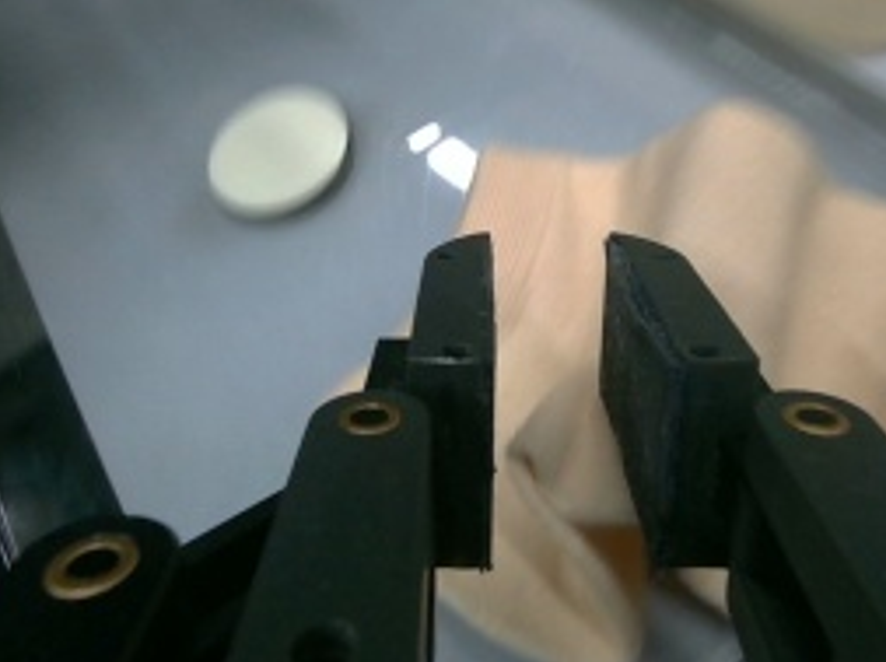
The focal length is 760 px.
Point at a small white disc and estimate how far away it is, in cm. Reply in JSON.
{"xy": [278, 152], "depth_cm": 17.9}
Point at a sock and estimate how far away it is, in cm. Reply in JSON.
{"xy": [870, 302], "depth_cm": 10.9}
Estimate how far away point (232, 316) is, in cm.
16.3
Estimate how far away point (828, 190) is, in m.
0.127
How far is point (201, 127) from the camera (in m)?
0.195
